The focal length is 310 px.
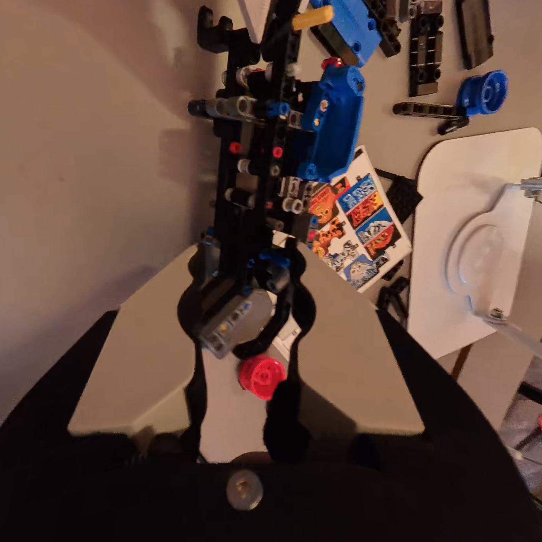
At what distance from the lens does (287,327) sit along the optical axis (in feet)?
0.835

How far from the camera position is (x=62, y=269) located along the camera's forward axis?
170 mm

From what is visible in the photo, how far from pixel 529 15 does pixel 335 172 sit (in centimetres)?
27.5

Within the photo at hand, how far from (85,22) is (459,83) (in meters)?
0.271

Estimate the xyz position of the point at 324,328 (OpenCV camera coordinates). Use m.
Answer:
(0.014, 0.016, 0.088)

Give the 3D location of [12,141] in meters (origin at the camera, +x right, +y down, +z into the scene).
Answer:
(-0.129, -0.064, 0.145)

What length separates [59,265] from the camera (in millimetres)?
169

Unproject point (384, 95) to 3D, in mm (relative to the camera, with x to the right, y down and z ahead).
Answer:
(82, -129, 237)

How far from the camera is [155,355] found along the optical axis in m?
0.075

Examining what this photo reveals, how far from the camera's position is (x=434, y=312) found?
1.094 feet

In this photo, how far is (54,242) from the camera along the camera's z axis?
0.542ft

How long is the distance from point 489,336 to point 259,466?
44.6 cm

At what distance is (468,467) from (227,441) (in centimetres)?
24.2

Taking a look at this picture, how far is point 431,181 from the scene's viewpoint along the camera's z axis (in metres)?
0.279

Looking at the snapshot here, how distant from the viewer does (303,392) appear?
7.1cm

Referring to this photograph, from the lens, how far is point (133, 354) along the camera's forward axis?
75 mm
